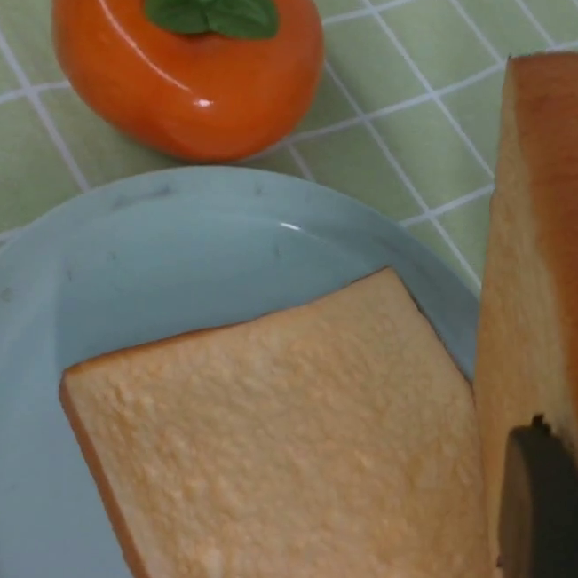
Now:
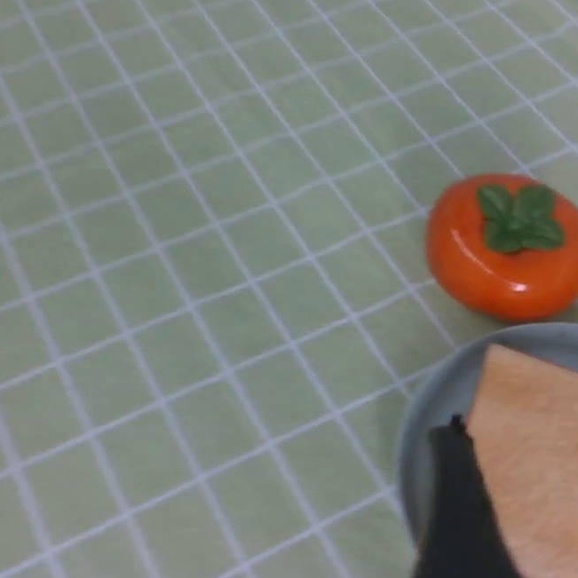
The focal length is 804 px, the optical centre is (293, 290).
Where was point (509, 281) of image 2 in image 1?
[182, 86]
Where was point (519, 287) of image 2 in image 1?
[200, 100]
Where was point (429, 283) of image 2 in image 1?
[60, 85]
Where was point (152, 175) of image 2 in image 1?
out of view
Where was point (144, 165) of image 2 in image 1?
out of view
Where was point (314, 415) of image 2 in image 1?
out of view
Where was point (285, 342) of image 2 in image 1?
out of view
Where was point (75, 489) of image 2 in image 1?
out of view
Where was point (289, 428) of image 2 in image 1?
out of view
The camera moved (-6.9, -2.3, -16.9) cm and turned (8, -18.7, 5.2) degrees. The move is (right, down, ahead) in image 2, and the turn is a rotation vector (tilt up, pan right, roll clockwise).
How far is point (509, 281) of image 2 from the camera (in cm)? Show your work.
In image 1: (182, 86)
Lens distortion: small
Corrected for the turn = (182, 86) rotated by (-8, 18.7, -5.2) degrees = (434, 201)
Shift in y = 201 - 281 = -80 px
Pixels from centre = 201 - 290 = -89 px
Depth = (focal length * move down - pixels from centre * move ahead) / shift = (804 * (-2.3) - (-89) * (-16.9)) / (-80) = (-1849.2 - 1504.1) / (-80) = -3353.3 / (-80) = 41.9 cm
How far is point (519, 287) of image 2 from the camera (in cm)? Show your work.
In image 1: (200, 100)
Lens distortion: small
Corrected for the turn = (200, 100) rotated by (-8, 18.7, -5.2) degrees = (453, 212)
Shift in y = 212 - 287 = -75 px
Pixels from centre = 212 - 290 = -78 px
Depth = (focal length * move down - pixels from centre * move ahead) / shift = (804 * (-2.3) - (-78) * (-16.9)) / (-75) = (-1849.2 - 1318.2) / (-75) = -3167.4 / (-75) = 42.2 cm
